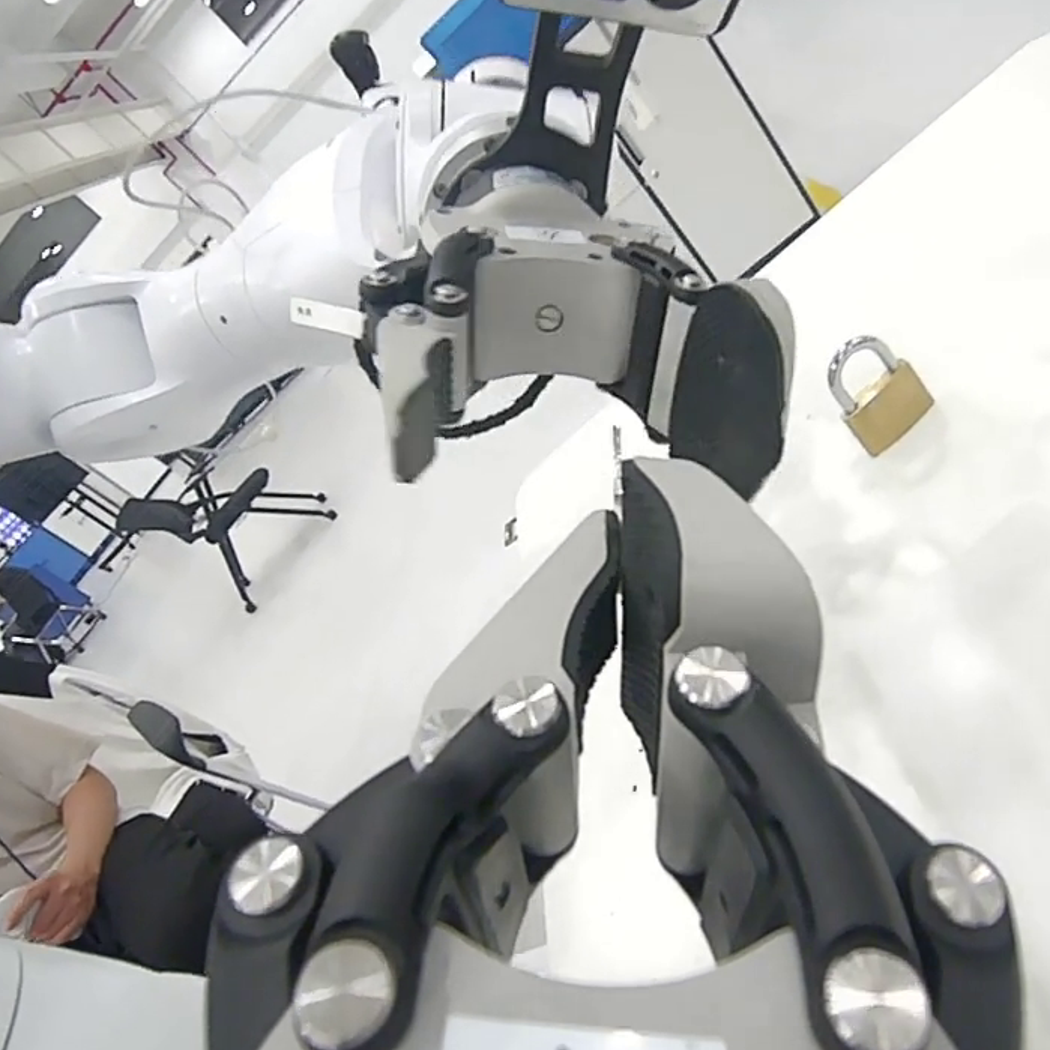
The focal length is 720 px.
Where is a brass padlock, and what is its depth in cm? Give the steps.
Location: (887, 410)
Edges: (845, 412), (907, 365)
Apparent span = sqrt((907 - 845)^2 + (412 - 365)^2) = 78 px
Real span ≈ 3.8 cm
Distance = focal length * real span / apparent span = 720 * 3.8 / 78 = 35.1 cm
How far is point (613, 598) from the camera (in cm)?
11.5
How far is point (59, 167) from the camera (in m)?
4.975
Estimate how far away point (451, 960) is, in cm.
6.1
